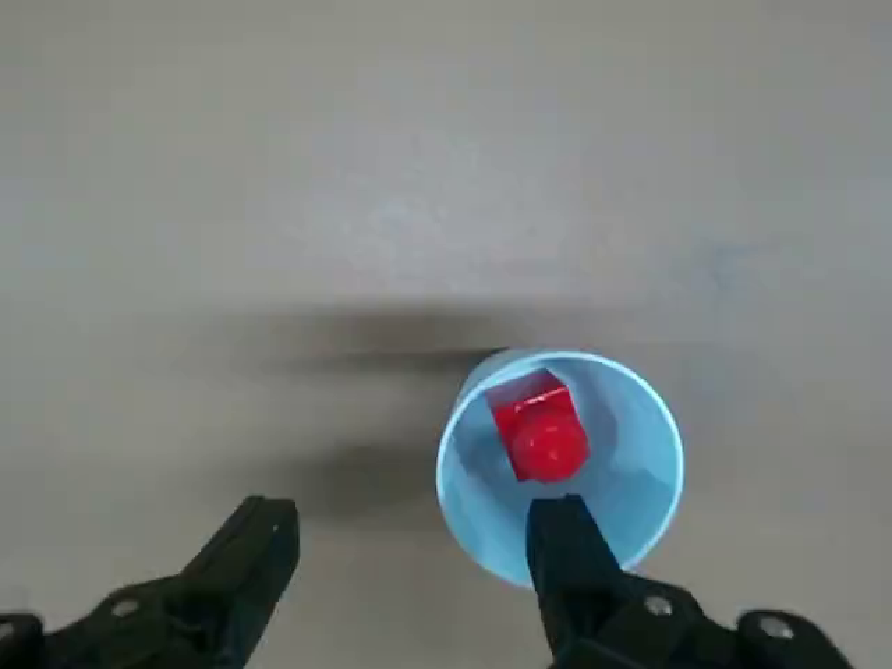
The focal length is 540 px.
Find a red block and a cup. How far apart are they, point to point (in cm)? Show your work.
Red block: pixel (542, 429), depth ≈ 19.7 cm
Cup: pixel (630, 474), depth ≈ 19.0 cm
Gap in the image plane ≈ 3.3 cm
Depth gap = 19.7 - 19.0 = 0.7 cm
Straight-line distance = √(gap in the image plane² + depth gap²) = √(3.3² + 0.7²) = 3.4 cm
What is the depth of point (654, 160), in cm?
23.6
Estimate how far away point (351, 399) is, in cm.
24.4
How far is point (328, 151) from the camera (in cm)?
23.0
